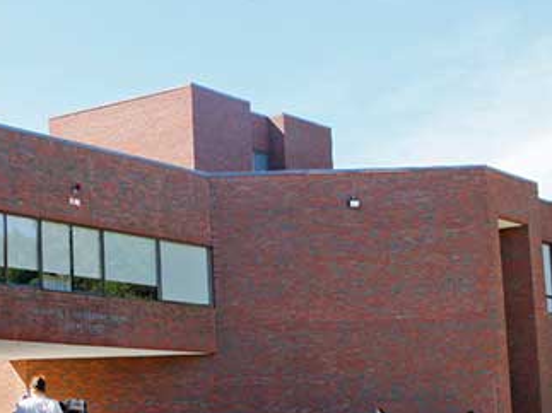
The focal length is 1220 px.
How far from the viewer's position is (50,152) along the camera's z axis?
25.6 metres

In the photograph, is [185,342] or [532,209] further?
[532,209]

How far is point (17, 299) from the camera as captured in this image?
79.3ft

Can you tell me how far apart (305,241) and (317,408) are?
413cm

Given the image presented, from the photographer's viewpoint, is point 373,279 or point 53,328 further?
point 373,279

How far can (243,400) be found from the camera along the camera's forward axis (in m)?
29.6

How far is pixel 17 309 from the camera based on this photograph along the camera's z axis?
24.1 metres

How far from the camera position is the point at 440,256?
1202 inches

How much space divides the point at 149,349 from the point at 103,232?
3.17 meters

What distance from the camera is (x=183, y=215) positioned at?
29.4 meters

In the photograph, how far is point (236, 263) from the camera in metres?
30.2

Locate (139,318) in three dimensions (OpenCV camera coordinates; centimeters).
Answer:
(-311, 255, 2759)

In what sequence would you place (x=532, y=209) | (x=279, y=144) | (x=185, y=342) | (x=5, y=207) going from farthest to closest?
(x=279, y=144) → (x=532, y=209) → (x=185, y=342) → (x=5, y=207)

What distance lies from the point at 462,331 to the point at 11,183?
1188cm

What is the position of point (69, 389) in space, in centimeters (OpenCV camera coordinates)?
(-533, 475, 3100)

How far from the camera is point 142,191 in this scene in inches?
1112

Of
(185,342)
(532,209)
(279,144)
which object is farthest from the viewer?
(279,144)

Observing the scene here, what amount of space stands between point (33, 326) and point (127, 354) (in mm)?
5248

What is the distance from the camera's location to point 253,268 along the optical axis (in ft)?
99.2

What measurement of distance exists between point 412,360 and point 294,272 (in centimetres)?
356

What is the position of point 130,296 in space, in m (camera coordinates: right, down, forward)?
(-3.29, 2.03, 27.50)

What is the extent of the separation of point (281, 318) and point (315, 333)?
2.98 feet

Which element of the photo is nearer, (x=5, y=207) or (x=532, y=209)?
(x=5, y=207)
